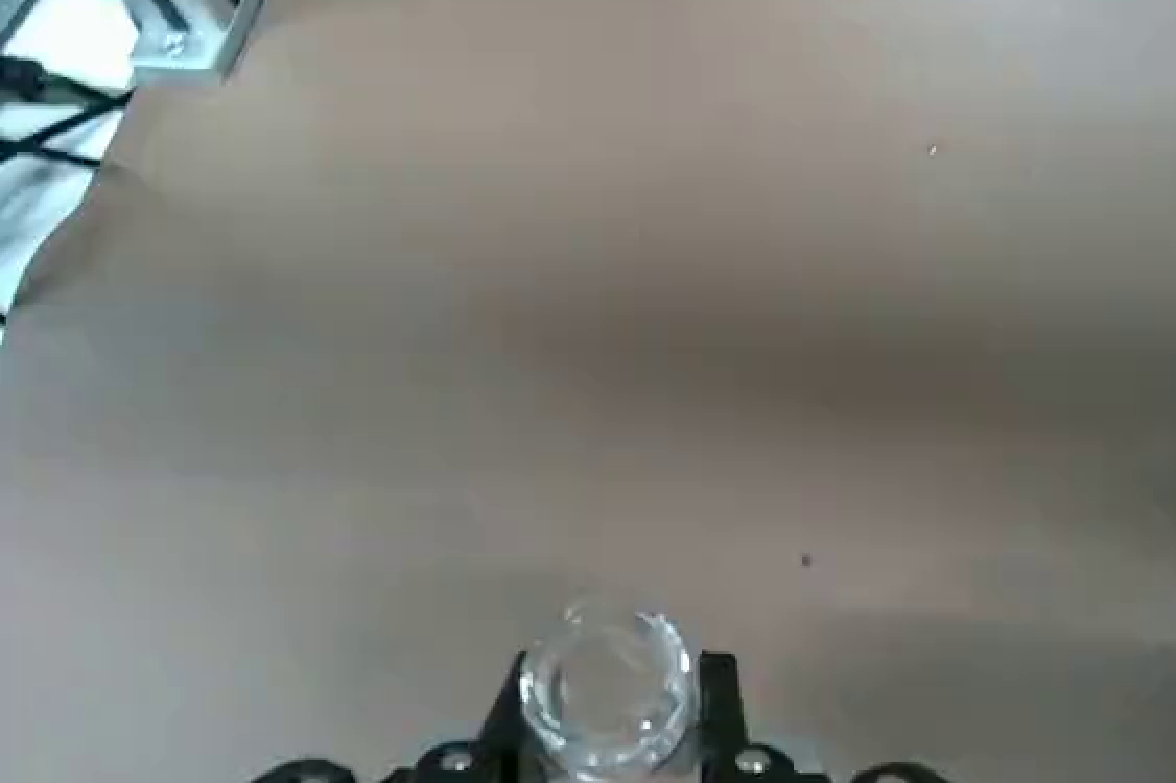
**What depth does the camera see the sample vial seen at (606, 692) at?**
13.0 centimetres

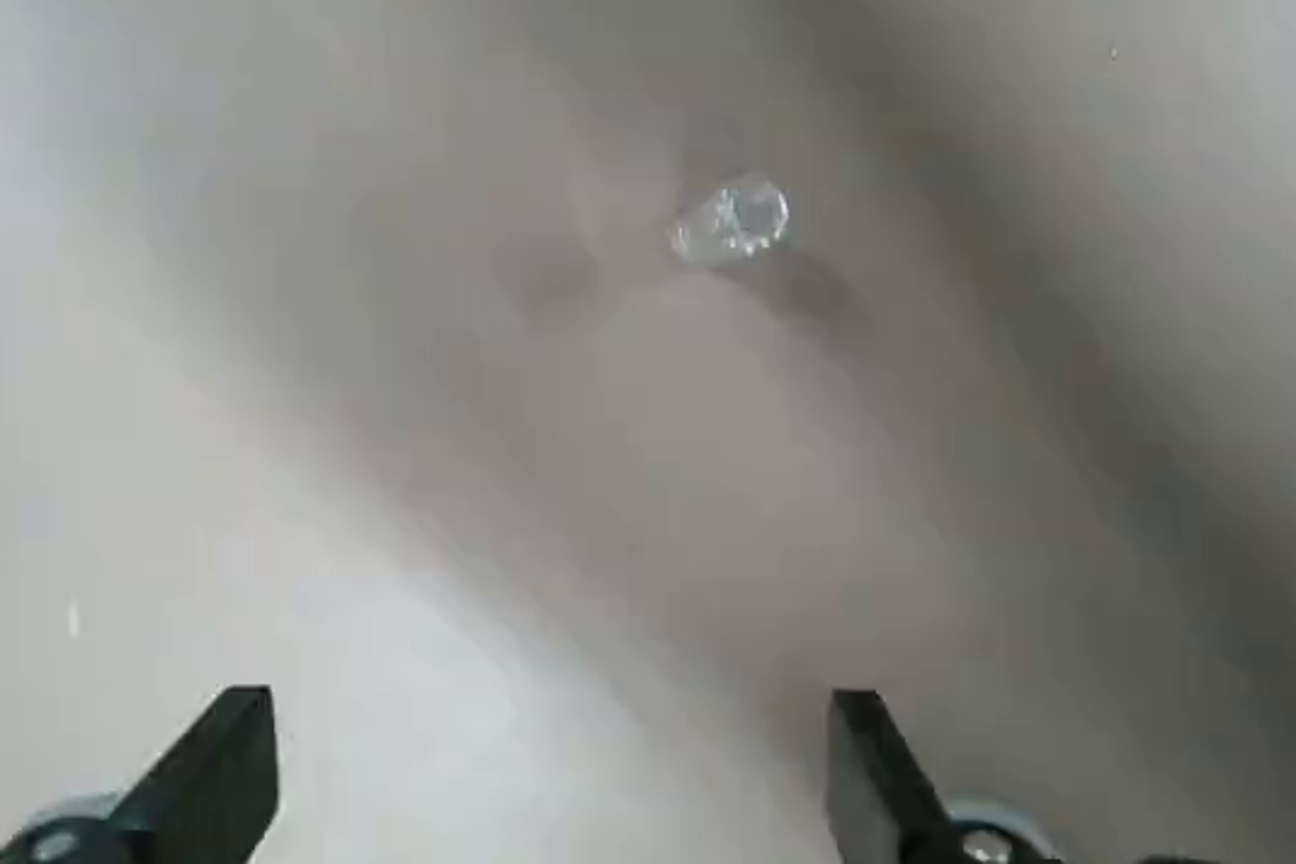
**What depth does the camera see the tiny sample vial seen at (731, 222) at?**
40.3 centimetres

